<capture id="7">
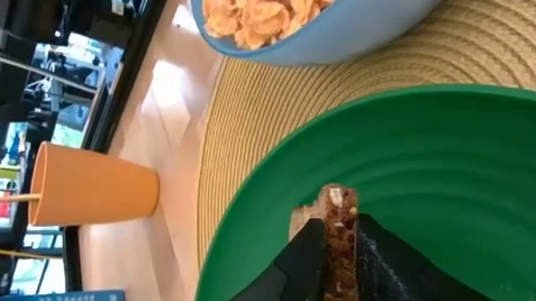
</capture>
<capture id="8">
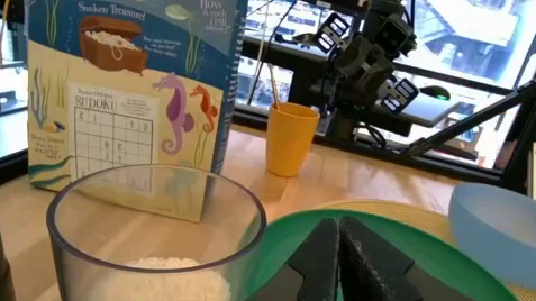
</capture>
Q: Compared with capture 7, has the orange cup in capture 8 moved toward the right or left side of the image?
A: right
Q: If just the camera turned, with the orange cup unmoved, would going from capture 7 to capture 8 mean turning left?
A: yes
